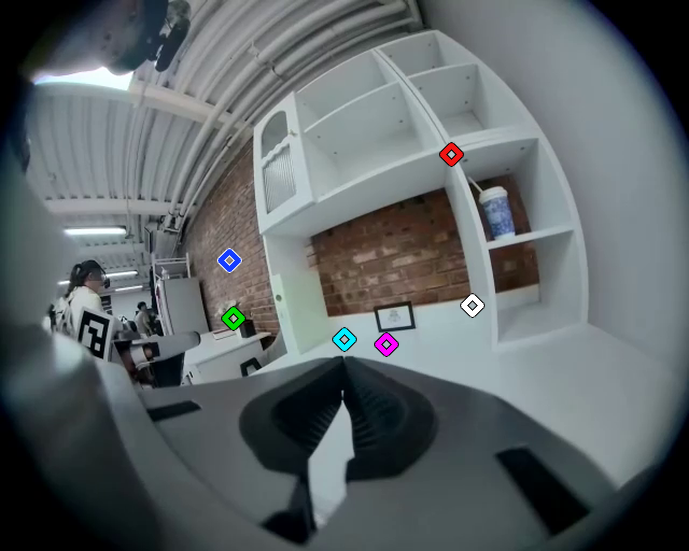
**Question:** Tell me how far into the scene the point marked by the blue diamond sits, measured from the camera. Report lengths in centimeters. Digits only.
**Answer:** 137.1

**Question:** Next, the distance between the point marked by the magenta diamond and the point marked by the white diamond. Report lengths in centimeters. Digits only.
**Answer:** 35.1

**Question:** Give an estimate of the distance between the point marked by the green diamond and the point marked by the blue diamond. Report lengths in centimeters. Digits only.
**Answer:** 60.8

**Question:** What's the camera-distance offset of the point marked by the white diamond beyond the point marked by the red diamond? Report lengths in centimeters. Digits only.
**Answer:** 19.6

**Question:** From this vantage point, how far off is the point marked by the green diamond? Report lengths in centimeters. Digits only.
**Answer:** 111.5

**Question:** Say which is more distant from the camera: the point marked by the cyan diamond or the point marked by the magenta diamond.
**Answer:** point marked by the cyan diamond

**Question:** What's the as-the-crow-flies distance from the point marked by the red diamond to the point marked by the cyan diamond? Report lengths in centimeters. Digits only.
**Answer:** 72.7

